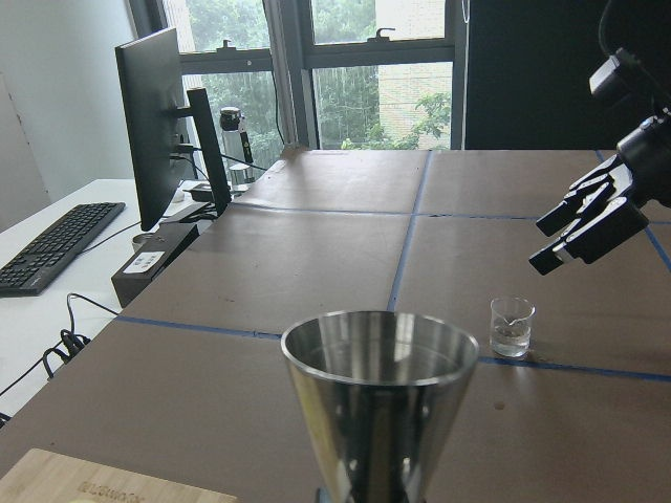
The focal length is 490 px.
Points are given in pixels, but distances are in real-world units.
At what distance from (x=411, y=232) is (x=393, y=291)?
19.6 cm

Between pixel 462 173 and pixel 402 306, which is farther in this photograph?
pixel 462 173

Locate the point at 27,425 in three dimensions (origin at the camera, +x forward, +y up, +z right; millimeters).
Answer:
(550, -195, -350)

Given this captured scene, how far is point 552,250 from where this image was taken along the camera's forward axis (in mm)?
487

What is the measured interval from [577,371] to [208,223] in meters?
0.834

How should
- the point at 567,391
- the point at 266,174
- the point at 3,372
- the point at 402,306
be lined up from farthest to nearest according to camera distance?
the point at 266,174, the point at 3,372, the point at 402,306, the point at 567,391

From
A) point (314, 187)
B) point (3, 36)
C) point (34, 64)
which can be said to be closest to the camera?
point (314, 187)

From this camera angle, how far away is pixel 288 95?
1.281m

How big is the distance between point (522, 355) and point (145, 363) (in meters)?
0.475

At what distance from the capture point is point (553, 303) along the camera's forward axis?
2.218 ft

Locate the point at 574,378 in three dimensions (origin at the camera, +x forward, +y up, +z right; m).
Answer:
(0.550, -0.141, 0.269)

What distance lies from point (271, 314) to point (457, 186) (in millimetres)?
558

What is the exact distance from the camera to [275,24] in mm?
1185

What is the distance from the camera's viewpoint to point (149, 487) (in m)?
0.450

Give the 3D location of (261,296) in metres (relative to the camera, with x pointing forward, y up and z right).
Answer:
(0.747, -0.064, -0.114)

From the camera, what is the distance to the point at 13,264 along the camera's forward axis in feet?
3.554

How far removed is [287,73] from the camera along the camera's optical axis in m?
1.250

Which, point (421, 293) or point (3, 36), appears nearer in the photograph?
point (421, 293)

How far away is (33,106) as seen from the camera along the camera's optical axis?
1986 mm

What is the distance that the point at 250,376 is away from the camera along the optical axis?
59.5cm

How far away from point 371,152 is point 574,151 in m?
0.499

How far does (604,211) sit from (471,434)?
0.825 ft

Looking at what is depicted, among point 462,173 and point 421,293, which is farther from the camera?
point 462,173
